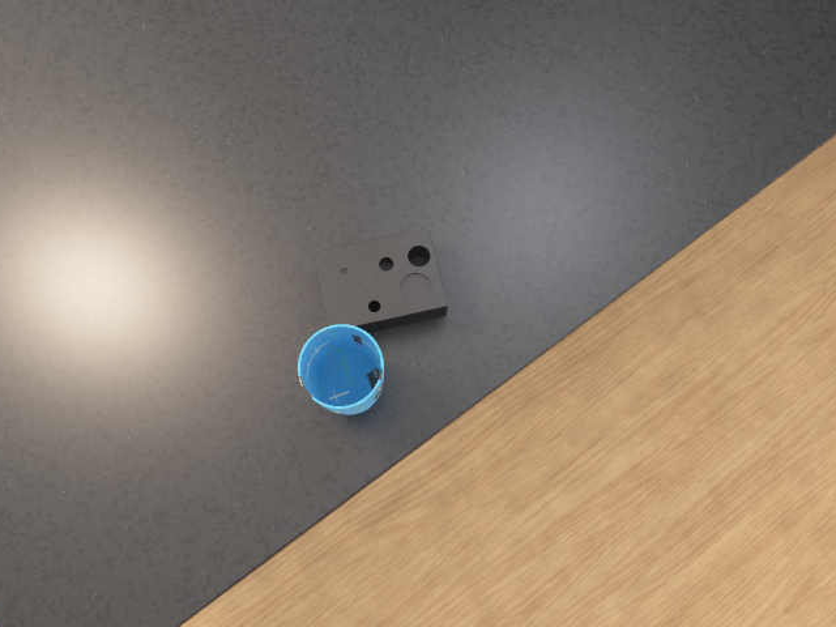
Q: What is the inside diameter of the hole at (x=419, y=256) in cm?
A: approximately 2.7 cm
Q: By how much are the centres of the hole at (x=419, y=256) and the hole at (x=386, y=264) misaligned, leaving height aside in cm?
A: approximately 4.1 cm
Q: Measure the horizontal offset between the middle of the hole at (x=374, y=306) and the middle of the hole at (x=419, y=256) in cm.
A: approximately 8.2 cm
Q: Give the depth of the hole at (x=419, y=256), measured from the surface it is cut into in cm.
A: approximately 3.8 cm
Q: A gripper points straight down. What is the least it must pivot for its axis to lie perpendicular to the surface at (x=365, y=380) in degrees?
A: approximately 0°
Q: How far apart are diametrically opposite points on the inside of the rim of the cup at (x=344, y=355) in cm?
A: approximately 8.6 cm
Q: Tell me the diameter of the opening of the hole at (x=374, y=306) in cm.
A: approximately 1.5 cm
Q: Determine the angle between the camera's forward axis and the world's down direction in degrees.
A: approximately 15°
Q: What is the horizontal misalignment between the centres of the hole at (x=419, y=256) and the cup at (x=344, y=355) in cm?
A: approximately 16.9 cm
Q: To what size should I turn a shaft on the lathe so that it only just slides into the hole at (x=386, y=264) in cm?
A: approximately 1.8 cm
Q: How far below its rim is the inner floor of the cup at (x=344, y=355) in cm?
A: approximately 10.5 cm
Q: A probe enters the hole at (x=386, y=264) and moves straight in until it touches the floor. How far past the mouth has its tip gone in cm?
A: approximately 2.0 cm
